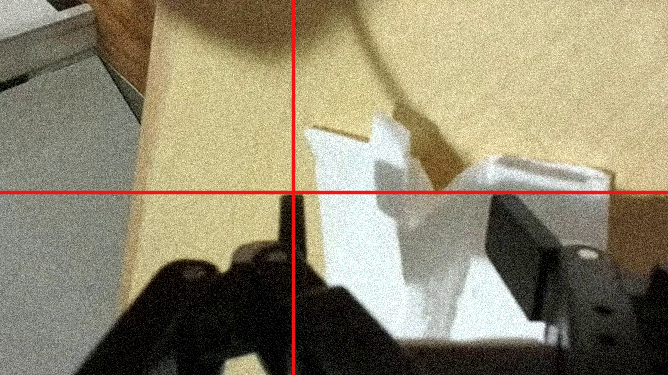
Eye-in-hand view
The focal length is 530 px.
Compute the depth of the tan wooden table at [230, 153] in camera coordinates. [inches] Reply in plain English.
The depth is 11.3 in.

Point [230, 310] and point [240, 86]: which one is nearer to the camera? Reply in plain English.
It's point [230, 310].

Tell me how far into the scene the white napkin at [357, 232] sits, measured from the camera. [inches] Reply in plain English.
9.3 in.

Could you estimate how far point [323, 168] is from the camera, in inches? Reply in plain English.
About 9.6 in from the camera.

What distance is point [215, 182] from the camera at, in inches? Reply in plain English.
It's about 12.2 in away.

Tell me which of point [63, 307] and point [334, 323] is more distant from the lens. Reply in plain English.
The more distant is point [63, 307].

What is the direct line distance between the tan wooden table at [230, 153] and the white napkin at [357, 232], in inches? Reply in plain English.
approx 3.6 in

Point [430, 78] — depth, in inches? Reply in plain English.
It's 7.5 in away.

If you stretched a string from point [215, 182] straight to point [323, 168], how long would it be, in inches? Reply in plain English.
~3.7 in

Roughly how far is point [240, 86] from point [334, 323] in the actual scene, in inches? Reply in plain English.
Somewhere around 7.2 in.

